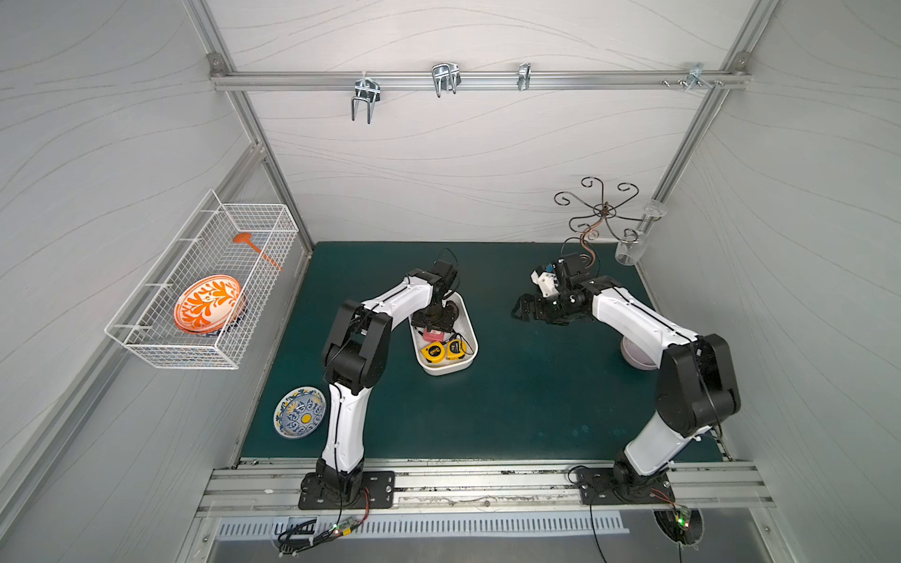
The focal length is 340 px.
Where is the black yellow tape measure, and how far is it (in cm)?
(456, 348), 94.3 cm
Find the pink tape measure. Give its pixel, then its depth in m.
(430, 335), 0.974 m
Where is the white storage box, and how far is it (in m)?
(463, 327), 1.007 m
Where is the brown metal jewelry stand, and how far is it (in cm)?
(587, 223), 82.7 cm
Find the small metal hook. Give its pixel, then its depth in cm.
(523, 83), 79.6 cm
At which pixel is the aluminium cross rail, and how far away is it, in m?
(222, 79), 0.775 m
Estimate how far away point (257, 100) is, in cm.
87.1
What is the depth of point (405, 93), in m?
0.87
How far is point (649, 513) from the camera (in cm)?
72.6
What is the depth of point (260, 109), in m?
0.88
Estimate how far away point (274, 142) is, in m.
0.96
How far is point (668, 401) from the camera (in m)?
0.50
